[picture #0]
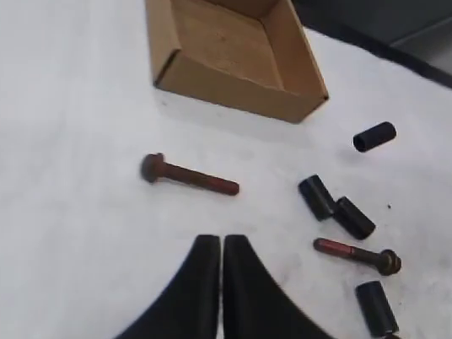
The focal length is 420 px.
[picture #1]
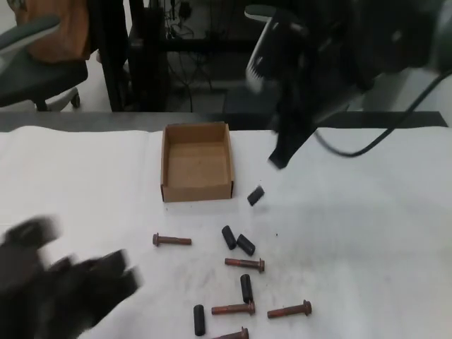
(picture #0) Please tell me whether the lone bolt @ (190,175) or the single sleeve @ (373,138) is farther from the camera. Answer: The single sleeve
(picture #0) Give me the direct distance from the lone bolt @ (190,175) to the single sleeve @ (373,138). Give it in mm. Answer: 193 mm
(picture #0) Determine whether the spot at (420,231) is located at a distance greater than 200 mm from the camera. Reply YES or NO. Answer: YES
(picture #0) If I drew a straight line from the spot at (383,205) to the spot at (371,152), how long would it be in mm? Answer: 69 mm
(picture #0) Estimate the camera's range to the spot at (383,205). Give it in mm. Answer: 394 mm
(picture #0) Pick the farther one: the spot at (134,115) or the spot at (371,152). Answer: The spot at (371,152)
